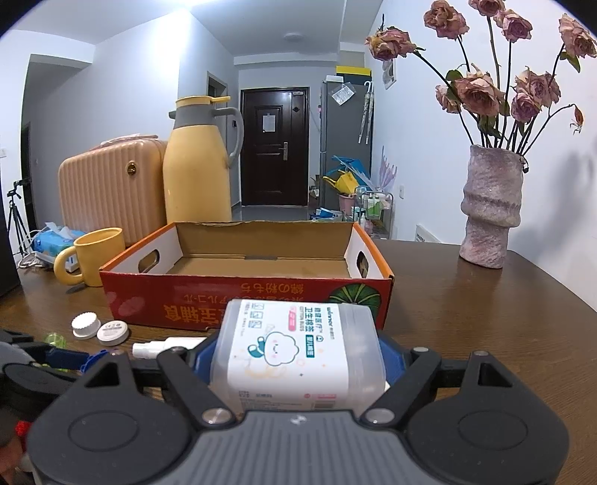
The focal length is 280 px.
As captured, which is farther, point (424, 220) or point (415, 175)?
point (415, 175)

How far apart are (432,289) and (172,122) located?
2.877 metres

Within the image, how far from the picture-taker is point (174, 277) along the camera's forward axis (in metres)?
0.261

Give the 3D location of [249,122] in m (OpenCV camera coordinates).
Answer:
(-0.874, -2.548, 4.281)

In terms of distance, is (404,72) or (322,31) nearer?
(404,72)

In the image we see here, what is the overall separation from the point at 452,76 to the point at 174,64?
9.609ft

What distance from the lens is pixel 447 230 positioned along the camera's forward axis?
1.104m

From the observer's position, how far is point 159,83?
2.142 metres

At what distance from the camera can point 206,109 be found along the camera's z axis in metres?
0.458

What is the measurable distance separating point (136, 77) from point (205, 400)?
3428mm

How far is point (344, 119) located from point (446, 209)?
6.818ft

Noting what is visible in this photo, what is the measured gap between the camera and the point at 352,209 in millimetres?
2550

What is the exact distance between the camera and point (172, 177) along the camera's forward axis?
479 millimetres

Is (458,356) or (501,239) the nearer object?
(458,356)

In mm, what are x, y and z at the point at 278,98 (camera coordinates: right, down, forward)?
(-370, -2905, 4083)

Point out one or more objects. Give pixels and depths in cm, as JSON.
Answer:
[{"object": "translucent cotton swab box", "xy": [298, 347], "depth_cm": 11.4}, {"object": "red cardboard box", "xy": [205, 296], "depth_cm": 27.0}]

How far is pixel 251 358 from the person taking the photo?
0.355ft

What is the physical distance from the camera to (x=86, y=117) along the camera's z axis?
223.7 centimetres
